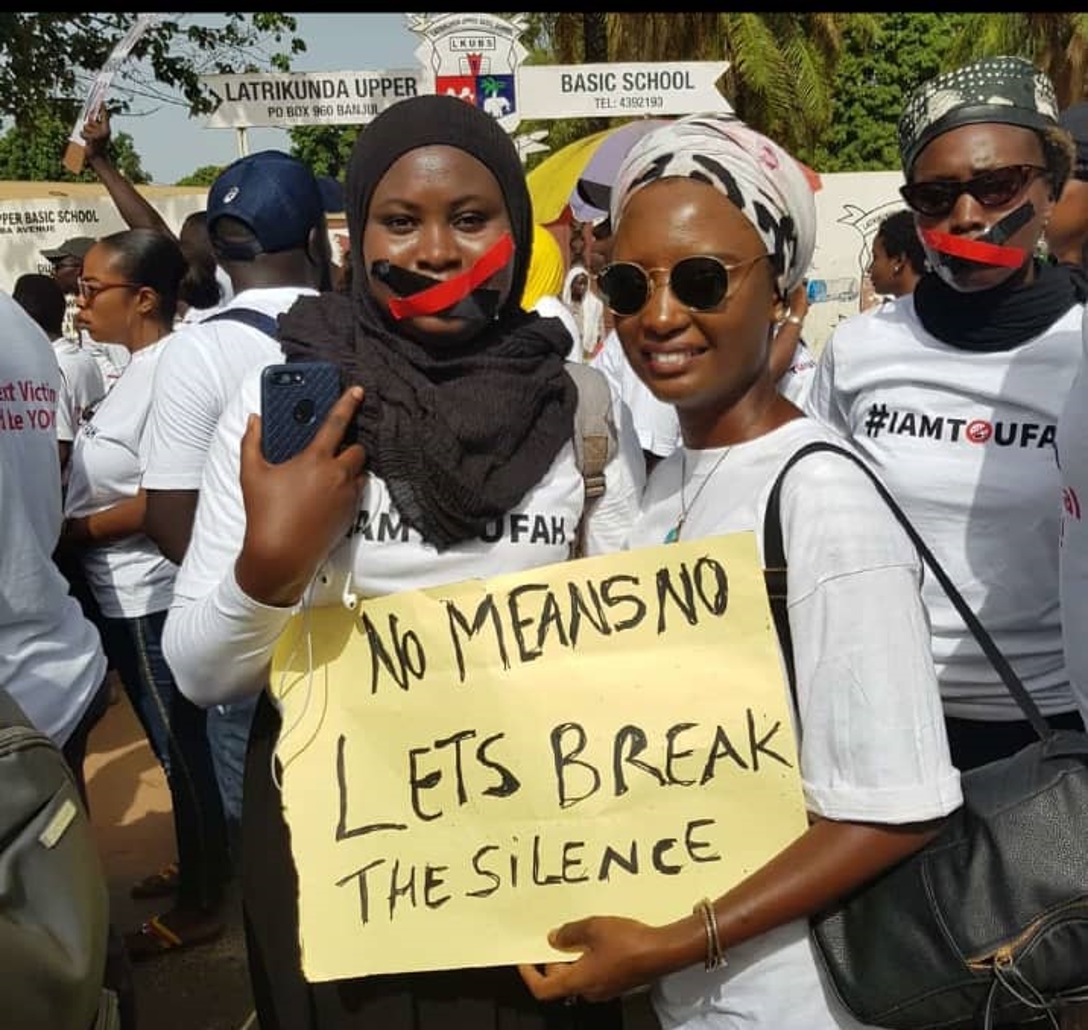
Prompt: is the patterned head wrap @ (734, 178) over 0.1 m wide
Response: Yes

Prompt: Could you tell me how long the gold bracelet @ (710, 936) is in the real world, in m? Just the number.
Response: 0.07

